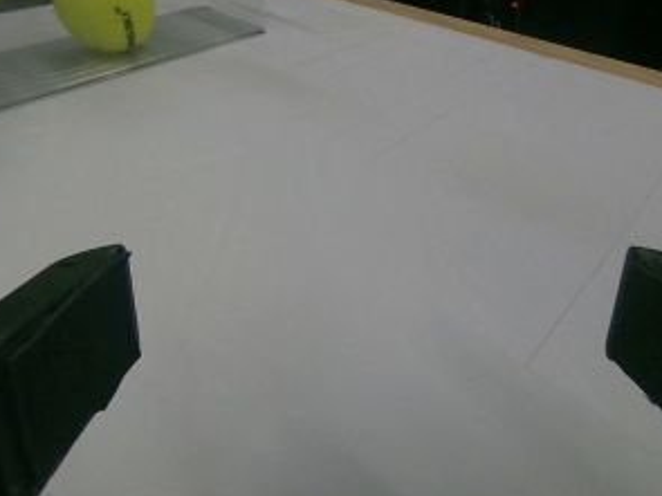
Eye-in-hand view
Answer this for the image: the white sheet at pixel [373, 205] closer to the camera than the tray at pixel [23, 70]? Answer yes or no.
Yes
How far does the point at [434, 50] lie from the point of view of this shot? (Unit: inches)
15.1 inches
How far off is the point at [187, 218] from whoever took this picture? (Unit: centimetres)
21.5 centimetres
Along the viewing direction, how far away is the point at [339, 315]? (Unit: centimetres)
17.6 centimetres
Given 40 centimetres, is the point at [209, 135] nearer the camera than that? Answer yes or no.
Yes
